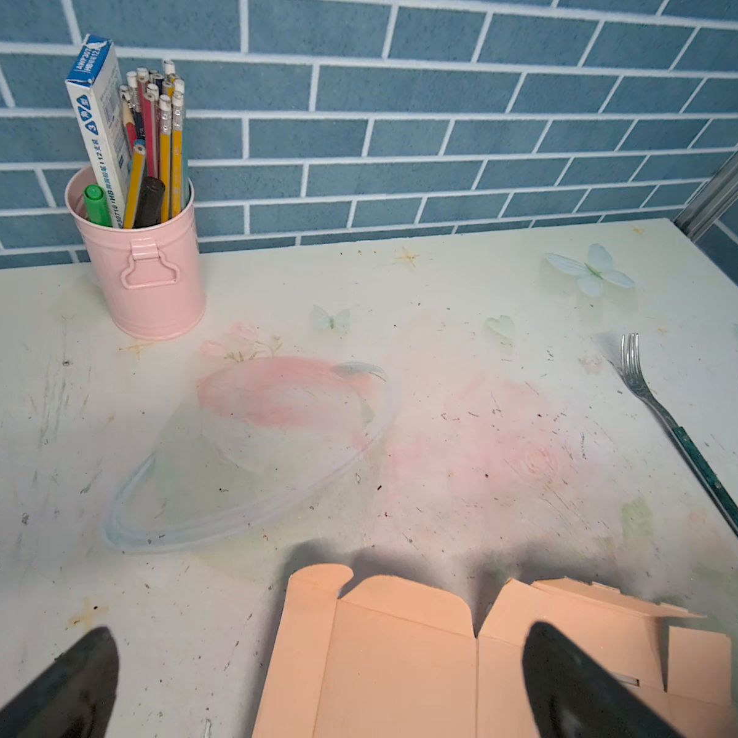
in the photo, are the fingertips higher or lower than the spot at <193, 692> higher
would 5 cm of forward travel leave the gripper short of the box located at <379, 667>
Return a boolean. true
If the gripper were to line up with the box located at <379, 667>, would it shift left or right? right
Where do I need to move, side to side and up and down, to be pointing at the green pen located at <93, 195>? left 15 cm and up 8 cm
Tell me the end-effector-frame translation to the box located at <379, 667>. right 5 cm, down 20 cm and forward 12 cm
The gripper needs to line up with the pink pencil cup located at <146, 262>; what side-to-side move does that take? left 13 cm
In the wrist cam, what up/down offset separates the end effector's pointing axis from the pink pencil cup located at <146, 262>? up 3 cm
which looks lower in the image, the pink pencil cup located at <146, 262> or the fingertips the fingertips
